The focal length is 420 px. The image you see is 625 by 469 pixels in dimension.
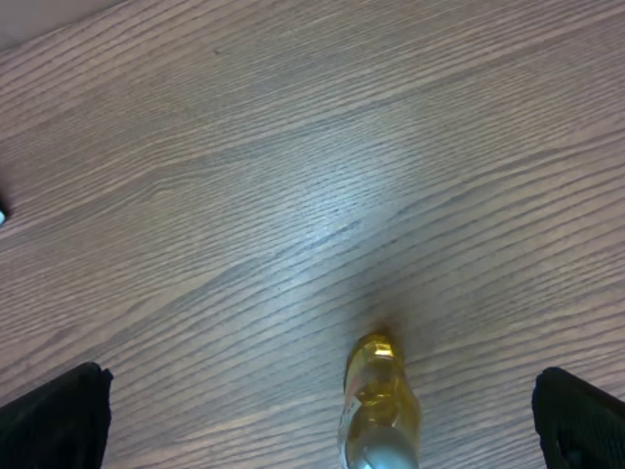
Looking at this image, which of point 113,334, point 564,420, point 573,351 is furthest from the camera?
point 113,334

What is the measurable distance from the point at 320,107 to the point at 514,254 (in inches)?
7.79

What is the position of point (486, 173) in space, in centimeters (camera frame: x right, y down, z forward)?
(14.0, -4.9, 33.4)

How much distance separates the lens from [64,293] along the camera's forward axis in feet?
1.219

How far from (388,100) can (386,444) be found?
261mm

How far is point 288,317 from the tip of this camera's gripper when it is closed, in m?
0.257

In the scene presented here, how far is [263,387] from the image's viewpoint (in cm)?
34.9

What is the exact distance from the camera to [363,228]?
0.344 metres

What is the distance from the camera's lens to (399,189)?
0.342 m

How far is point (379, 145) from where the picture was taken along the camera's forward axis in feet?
1.131

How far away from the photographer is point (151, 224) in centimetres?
36.5

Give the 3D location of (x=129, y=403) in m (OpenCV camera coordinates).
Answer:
(-0.154, 0.142, 0.362)

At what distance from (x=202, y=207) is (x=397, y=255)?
0.167 m

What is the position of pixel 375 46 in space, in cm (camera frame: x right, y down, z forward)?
(5.3, -15.7, 34.8)

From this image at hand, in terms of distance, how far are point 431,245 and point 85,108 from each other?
320 mm

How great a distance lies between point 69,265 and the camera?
1.220 ft

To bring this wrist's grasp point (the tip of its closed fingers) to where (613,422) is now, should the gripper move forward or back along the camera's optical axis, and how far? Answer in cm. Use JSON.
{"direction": "back", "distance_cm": 2.7}

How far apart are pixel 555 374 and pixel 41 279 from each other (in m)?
0.406

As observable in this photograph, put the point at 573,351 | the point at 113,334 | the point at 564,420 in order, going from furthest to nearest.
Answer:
the point at 113,334, the point at 573,351, the point at 564,420

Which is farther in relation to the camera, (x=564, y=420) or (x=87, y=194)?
(x=87, y=194)

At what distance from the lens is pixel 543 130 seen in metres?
0.330

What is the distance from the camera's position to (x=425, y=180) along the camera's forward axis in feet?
1.114

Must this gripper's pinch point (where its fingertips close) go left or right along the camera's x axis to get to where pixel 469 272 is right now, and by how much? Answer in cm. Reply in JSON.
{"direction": "right", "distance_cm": 12.2}

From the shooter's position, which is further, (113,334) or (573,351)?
(113,334)

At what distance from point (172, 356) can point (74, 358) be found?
87 mm

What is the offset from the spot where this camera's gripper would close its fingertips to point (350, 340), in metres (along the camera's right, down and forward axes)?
(0.027, 0.052, 0.247)

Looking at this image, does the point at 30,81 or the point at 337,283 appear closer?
the point at 337,283
